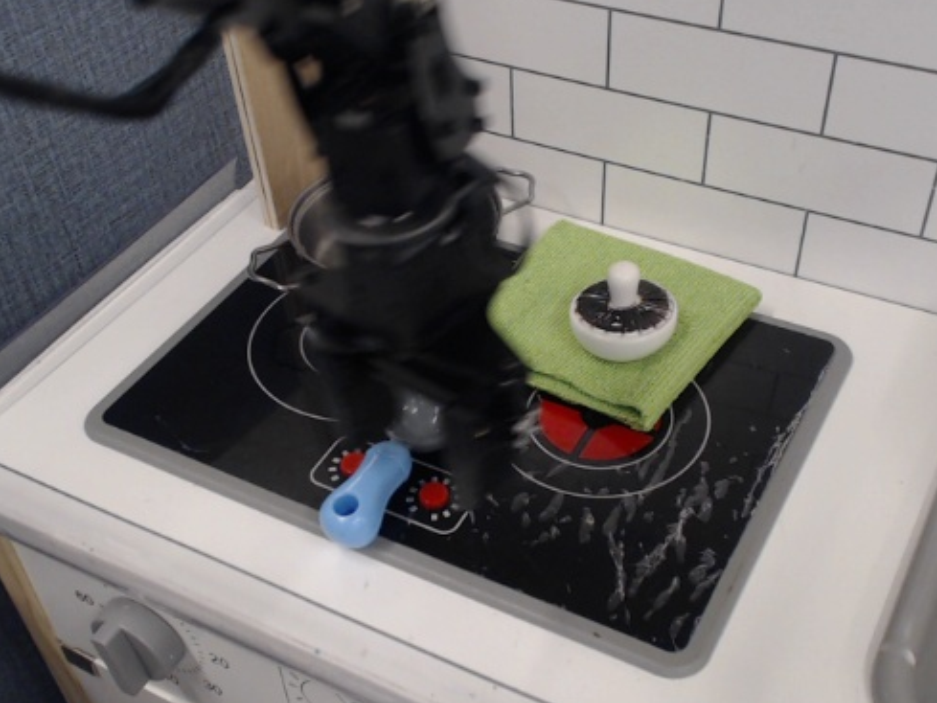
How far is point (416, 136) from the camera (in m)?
0.343
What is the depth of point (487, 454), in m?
0.416
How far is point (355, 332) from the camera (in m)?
0.416
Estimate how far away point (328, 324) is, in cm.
41.6
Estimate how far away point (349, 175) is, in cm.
34.8
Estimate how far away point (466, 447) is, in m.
0.391
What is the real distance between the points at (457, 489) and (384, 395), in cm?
6.0
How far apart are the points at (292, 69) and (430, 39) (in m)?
0.043
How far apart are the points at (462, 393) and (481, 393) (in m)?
0.006
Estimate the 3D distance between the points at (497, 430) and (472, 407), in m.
0.019
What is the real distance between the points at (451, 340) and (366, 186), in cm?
5.9
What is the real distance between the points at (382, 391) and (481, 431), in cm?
7.7
